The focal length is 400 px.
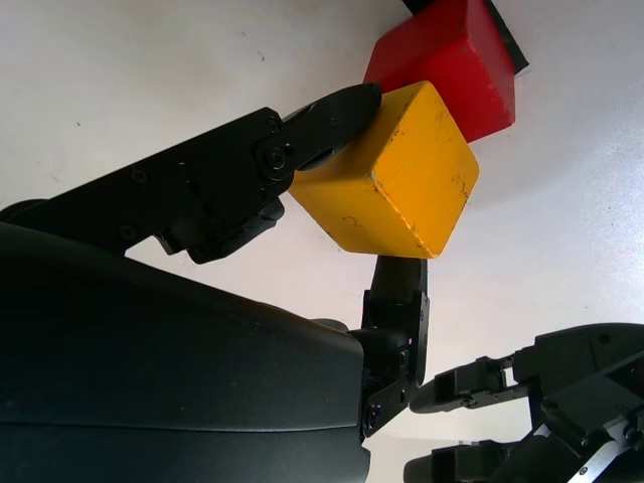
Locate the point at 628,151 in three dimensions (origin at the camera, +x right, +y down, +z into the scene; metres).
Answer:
(0.159, -0.049, 0.209)

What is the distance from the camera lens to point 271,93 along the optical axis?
0.788ft

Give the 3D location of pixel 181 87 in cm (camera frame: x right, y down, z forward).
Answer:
(-9.6, -10.0, 25.4)

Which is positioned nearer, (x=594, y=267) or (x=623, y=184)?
(x=623, y=184)

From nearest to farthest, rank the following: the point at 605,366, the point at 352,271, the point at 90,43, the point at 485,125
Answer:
the point at 485,125 < the point at 605,366 < the point at 90,43 < the point at 352,271

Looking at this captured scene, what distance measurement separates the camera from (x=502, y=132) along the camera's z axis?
0.722ft

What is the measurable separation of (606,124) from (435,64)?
0.380ft

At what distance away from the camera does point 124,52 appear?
0.243m

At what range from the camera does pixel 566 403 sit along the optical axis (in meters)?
0.176

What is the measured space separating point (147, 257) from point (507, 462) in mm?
430

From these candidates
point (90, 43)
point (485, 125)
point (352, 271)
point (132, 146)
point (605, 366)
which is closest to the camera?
point (485, 125)

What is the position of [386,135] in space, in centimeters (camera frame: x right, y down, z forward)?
(1.7, -3.1, 11.6)

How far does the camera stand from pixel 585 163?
8.73 inches

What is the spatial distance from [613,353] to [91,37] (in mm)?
349

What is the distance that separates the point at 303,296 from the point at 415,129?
356 mm

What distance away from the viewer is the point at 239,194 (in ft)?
0.293

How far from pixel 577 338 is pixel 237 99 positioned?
24.8 centimetres

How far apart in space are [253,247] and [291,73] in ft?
0.669

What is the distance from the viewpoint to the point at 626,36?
0.168 m

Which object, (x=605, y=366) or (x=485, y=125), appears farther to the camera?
(x=605, y=366)

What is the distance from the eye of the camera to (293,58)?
217 mm

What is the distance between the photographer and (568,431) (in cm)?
17.0

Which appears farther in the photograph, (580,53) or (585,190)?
(585,190)
